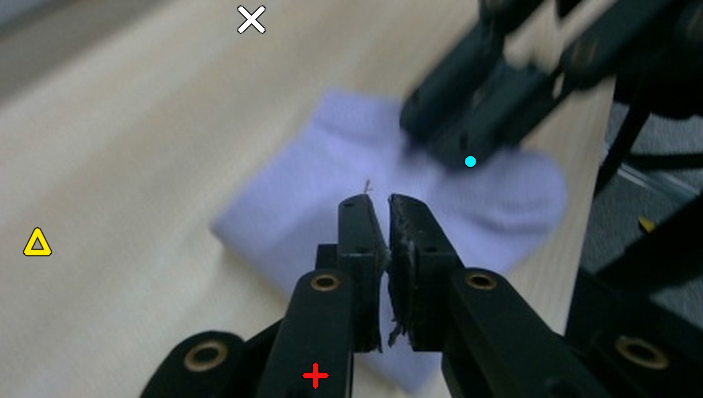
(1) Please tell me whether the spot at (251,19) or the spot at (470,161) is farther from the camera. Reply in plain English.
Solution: Between the spot at (470,161) and the spot at (251,19), the one that lies farther from the camera is the spot at (251,19).
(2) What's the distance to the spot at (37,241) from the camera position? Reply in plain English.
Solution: The z-distance from the camera to the spot at (37,241) is 11.8 centimetres.
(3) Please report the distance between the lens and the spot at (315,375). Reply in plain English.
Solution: Relative to the camera, the spot at (315,375) sits at a depth of 4.8 centimetres.
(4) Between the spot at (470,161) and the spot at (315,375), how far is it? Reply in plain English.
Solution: A string stretched from the spot at (315,375) to the spot at (470,161) would measure 8.1 centimetres.
